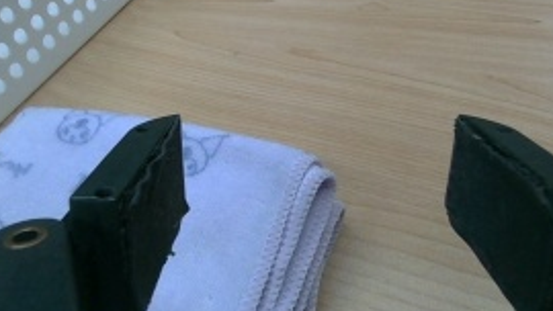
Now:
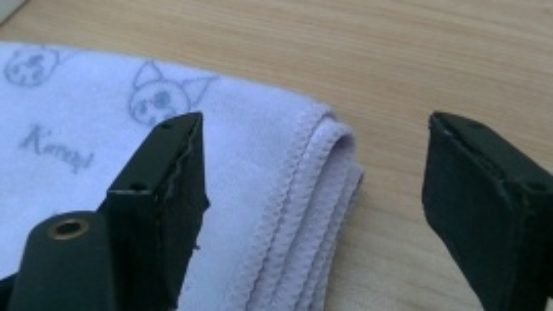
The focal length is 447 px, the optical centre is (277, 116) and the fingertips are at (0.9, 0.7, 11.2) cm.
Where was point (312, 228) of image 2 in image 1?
[305, 249]
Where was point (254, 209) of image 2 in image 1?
[261, 236]
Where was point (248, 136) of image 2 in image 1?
[254, 180]
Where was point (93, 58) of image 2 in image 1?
[129, 121]
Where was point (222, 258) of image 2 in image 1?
[236, 272]
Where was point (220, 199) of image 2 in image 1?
[234, 229]
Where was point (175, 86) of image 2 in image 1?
[195, 143]
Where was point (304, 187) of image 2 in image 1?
[297, 217]
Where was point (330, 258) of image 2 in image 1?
[320, 274]
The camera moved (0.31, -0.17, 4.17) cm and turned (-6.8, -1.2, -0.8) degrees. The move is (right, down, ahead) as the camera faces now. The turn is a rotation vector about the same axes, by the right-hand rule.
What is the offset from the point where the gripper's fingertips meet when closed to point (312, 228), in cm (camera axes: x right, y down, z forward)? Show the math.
In image 1: (305, 249)
Lens distortion: small
Without the rotation = (305, 249) rotated by (6.8, 1.2, 0.8) degrees = (312, 194)
Shift in y = 194 - 228 = -34 px
Pixels from centre = 194 - 116 = 78 px
Depth = (focal length · move down - pixels from centre · move ahead) / shift = (447 · (-0.17) - 78 · 4.17) / (-34) = (-75.99 - 325.26) / (-34) = -401.25 / (-34) = 11.8 cm
Right of the camera = (x - centre x) · depth / focal length = (312 - 277) · 11.8 / 447 = 0.9 cm
Down from the camera = (y - centre y) · depth / focal length = (228 - 116) · 11.8 / 447 = 3.0 cm
Offset = (right, down, depth) - fingertips = (0.9, 3.0, 11.8) - (0.9, 0.7, 11.2) = (0.0, 2.3, 0.6) cm
Between the fingers? no
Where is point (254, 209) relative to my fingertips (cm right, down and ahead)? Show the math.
In image 1: (261, 236)
Lens distortion: small
Without the rotation = (261, 236) rotated by (6.8, 1.2, 0.8) degrees = (269, 180)
Shift in y = 180 - 209 = -29 px
Pixels from centre = 180 - 116 = 64 px
Depth = (focal length · move down - pixels from centre · move ahead) / shift = (447 · (-0.17) - 64 · 4.17) / (-29) = (-75.99 - 266.88) / (-29) = -342.87 / (-29) = 11.8 cm
Right of the camera = (x - centre x) · depth / focal length = (254 - 277) · 11.8 / 447 = -0.6 cm
Down from the camera = (y - centre y) · depth / focal length = (209 - 116) · 11.8 / 447 = 2.5 cm
Offset = (right, down, depth) - fingertips = (-0.6, 2.5, 11.8) - (0.9, 0.7, 11.2) = (-1.5, 1.8, 0.6) cm
Between the fingers? no
